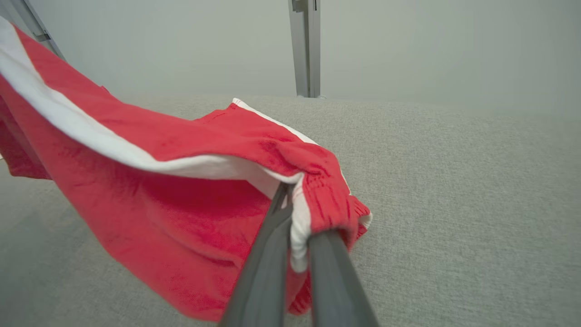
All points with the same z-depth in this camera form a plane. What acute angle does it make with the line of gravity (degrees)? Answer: 43
